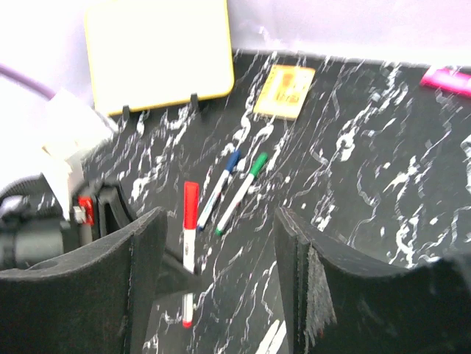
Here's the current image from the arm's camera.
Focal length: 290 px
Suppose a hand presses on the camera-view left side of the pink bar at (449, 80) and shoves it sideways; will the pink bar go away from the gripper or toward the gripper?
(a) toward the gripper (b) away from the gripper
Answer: b
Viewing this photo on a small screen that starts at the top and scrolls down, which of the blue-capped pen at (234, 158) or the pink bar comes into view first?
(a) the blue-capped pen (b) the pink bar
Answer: b
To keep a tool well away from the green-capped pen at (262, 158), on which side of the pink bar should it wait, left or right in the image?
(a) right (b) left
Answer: a
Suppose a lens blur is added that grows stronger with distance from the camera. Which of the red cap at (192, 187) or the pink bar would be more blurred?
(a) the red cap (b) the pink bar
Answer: b
